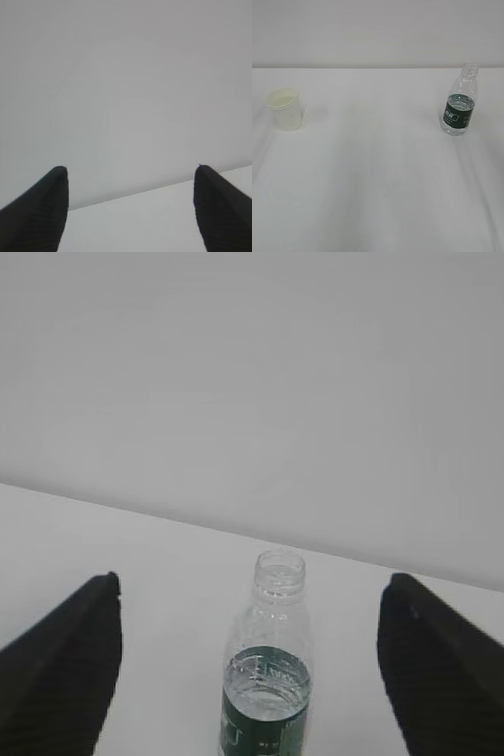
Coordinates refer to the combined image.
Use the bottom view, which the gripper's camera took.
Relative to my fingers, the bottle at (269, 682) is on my right.
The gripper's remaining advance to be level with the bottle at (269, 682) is 13.5 cm.
